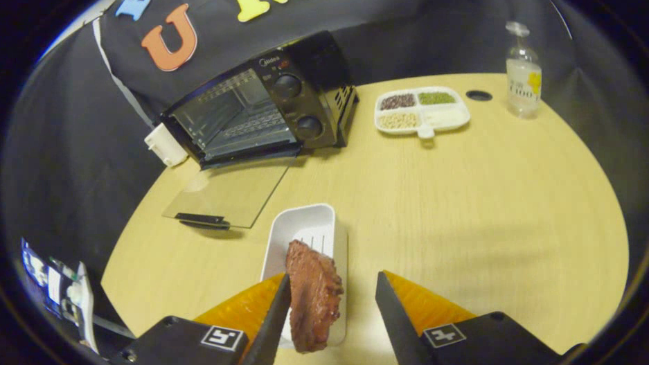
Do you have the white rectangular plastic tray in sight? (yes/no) Yes
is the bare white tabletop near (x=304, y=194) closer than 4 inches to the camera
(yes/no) This photo doesn't show any bare white tabletop.
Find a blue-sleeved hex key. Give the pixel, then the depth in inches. No blue-sleeved hex key in view, so I can't say.
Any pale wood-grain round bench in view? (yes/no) Yes
